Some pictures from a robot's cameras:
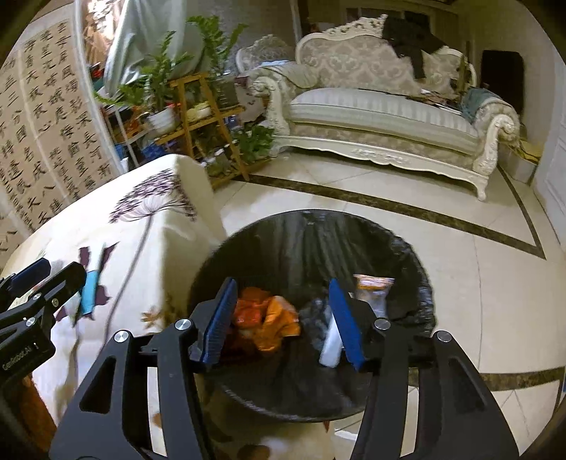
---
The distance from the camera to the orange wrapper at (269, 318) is 26 centimetres.
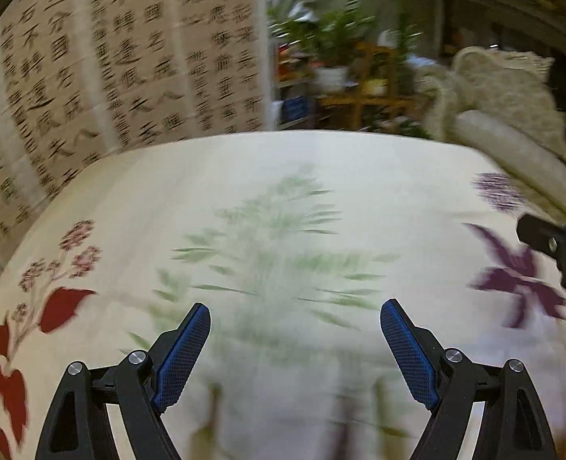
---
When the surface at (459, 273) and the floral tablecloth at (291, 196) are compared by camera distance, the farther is the floral tablecloth at (291, 196).
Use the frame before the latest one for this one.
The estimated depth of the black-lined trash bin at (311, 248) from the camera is 31 centimetres.
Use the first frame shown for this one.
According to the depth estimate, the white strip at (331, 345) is 20 centimetres from the camera.
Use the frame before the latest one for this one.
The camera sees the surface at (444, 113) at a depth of 90 centimetres.
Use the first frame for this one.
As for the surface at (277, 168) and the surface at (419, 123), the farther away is the surface at (277, 168).
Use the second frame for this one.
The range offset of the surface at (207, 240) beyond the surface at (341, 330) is 6 centimetres.
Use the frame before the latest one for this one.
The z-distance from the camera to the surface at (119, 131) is 95 centimetres.
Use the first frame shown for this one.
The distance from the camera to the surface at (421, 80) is 117 centimetres.
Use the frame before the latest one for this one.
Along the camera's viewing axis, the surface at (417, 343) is 6 centimetres out.
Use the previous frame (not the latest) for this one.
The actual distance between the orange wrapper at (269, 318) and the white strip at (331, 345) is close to 9 centimetres.
